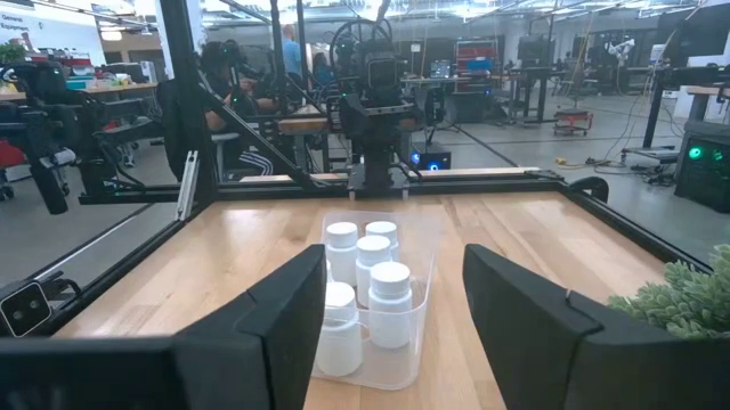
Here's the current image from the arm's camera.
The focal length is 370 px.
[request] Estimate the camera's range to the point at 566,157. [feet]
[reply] 12.2
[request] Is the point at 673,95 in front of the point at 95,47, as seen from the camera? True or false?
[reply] true
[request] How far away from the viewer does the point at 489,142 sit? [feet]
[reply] 14.6
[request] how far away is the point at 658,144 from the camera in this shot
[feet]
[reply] 12.2
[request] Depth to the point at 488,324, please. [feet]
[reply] 0.3
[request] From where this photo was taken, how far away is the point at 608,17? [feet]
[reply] 13.8
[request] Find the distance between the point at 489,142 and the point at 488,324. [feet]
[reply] 15.4
